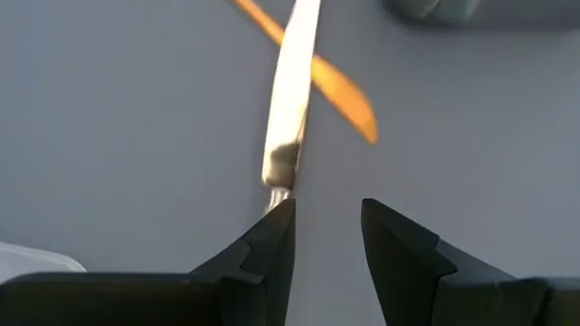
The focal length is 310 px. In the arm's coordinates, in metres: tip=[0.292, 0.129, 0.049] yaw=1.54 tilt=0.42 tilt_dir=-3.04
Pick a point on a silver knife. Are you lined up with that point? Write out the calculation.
Silver knife: pixel (292, 72)
Spot straight below the gripper: (324, 199)
Offset right in the picture ≈ -0.017 m
Offset up in the picture ≈ 0.070 m
Picture right, in the arm's axes = (cos(yaw), sin(yaw)) = (cos(1.54), sin(1.54)) = (0.031, 1.000)
Picture up, in the arm's axes = (-sin(yaw), cos(yaw)) = (-1.000, 0.031)
Move = offset right * picture right + offset up * picture up = -0.017 * (0.031, 1.000) + 0.070 * (-1.000, 0.031) = (-0.071, -0.015) m
Goal = tip + move = (0.292, 0.129) + (-0.071, -0.015) = (0.221, 0.114) m
Length of the move = sqrt((-0.071)^2 + (-0.015)^2) = 0.073 m
Lined up (within 0.02 m)? 0.073 >= 0.02, so no
